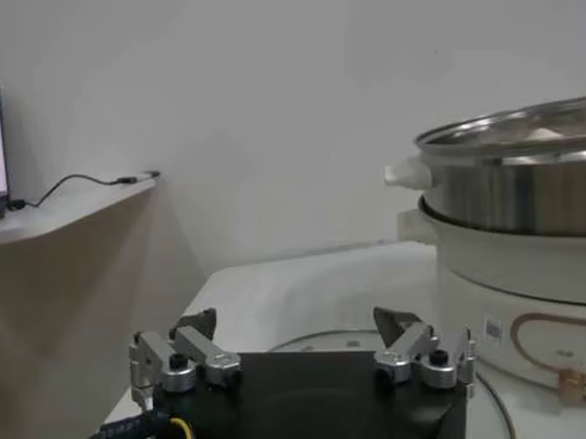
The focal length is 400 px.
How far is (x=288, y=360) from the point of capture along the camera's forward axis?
0.176m

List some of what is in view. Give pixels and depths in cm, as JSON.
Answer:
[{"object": "steamer", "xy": [541, 179], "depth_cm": 29.4}]

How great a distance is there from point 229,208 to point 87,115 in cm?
34.4

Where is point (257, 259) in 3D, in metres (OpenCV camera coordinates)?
(-0.076, 0.084, 0.822)

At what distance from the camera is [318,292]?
629 mm

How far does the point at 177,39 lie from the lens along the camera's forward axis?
2.364 feet

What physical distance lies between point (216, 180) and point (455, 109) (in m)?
0.457

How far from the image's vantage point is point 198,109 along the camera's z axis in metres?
0.750

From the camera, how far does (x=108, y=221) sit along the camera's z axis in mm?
831

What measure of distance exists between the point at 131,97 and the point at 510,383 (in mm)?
754

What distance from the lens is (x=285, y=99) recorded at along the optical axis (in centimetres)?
72.8

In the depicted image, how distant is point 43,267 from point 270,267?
545 millimetres

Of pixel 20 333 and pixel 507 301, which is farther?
pixel 20 333

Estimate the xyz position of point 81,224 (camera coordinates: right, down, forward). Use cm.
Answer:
(-46.5, 1.2, 84.0)

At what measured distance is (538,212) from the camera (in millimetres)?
302

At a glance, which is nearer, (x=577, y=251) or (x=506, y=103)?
(x=577, y=251)

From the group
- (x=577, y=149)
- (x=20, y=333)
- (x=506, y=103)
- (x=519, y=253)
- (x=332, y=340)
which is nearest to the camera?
(x=577, y=149)

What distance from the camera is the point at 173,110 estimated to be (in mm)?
755
